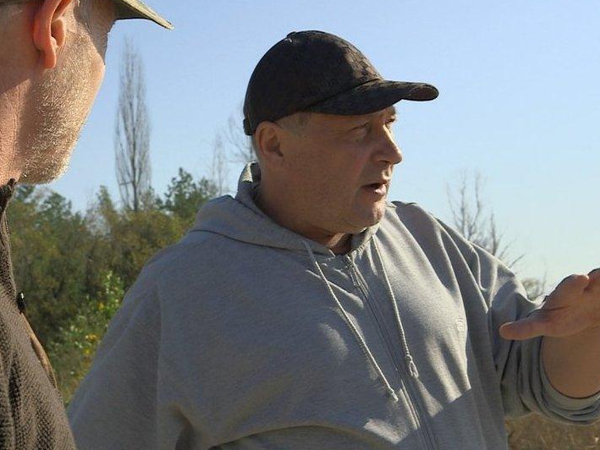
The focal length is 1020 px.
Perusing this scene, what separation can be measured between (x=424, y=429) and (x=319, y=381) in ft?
1.09

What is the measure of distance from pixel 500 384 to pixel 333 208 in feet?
2.54

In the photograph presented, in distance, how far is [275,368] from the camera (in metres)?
2.88

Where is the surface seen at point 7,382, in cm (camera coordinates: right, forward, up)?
(-37, 128, -20)

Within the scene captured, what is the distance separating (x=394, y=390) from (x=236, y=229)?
70 cm

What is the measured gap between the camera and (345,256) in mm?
3167

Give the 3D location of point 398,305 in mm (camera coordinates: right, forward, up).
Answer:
(297, 3093, -244)

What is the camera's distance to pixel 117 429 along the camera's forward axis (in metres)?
2.97

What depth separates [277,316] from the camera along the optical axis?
2978 mm

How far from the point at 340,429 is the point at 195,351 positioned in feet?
1.55

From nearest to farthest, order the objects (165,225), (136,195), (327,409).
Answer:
(327,409) < (165,225) < (136,195)

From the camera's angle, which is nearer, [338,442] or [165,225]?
[338,442]

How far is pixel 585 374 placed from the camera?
316 cm

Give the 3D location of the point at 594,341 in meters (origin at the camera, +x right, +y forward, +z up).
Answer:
(0.90, 3.14, -0.35)

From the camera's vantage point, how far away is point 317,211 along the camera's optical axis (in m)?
3.16

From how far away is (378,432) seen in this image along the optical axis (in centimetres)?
284

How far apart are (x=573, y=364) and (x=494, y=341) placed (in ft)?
0.86

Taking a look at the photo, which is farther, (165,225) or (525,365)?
(165,225)

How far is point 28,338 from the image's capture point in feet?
4.82

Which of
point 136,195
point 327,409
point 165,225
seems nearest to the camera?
point 327,409

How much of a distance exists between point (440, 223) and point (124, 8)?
187 cm

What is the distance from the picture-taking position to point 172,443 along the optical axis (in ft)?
9.53

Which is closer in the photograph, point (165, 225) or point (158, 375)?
point (158, 375)
